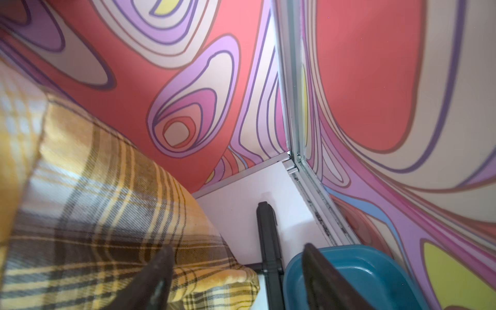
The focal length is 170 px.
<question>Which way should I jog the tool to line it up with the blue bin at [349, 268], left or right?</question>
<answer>right</answer>
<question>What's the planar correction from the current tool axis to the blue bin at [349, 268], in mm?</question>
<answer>right: 184 mm / down: 203 mm</answer>
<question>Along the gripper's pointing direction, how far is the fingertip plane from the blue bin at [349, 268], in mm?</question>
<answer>121 mm</answer>
